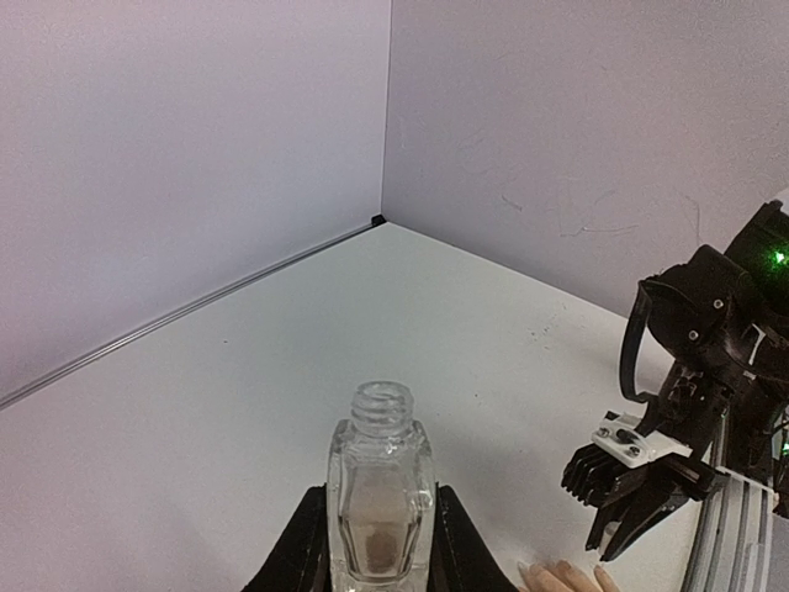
Input: where's the small bottle at 382,480 from the tool tip, lateral vertical and depth
Use inches.
Output: 0.0 left, then 0.7 up, then 0.3 back
